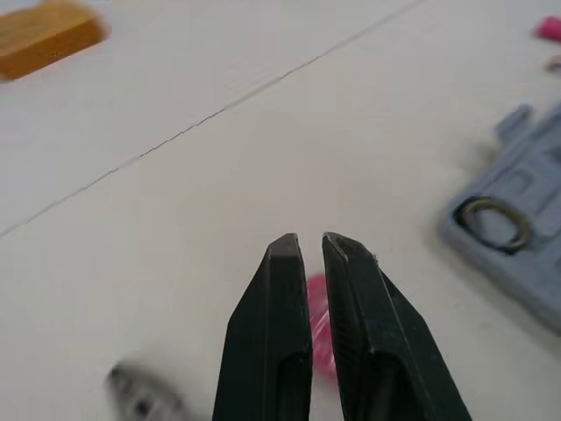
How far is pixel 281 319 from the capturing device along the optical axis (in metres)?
0.062

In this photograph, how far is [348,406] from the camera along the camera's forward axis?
0.070 m

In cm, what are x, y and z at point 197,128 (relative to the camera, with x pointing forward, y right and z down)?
(29.4, -7.2, -7.1)

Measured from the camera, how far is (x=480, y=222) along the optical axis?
0.748 feet

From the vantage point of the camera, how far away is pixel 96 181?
26.6 cm

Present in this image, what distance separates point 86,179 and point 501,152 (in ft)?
1.028

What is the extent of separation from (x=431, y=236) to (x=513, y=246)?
0.160ft

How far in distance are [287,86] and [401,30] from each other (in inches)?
6.11

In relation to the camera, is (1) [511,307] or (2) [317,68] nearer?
(1) [511,307]

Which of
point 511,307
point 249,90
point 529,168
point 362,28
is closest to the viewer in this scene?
point 511,307

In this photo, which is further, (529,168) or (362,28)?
(362,28)

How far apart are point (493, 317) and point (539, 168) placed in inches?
4.90

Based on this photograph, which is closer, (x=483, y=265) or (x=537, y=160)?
(x=483, y=265)

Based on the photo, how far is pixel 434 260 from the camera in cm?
22.1

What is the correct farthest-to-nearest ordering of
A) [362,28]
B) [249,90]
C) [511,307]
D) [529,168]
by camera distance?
[362,28] → [249,90] → [529,168] → [511,307]

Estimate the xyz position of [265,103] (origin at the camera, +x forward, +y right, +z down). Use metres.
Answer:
(0.308, -0.015, -0.096)

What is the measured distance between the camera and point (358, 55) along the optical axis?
0.345 meters

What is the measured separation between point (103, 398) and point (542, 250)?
276 mm

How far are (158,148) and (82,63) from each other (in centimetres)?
15.7

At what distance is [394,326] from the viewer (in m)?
0.062

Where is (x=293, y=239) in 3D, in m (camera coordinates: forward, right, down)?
(0.088, 0.003, 0.007)

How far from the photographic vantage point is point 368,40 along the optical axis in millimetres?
359

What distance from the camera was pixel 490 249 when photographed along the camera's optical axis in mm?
213
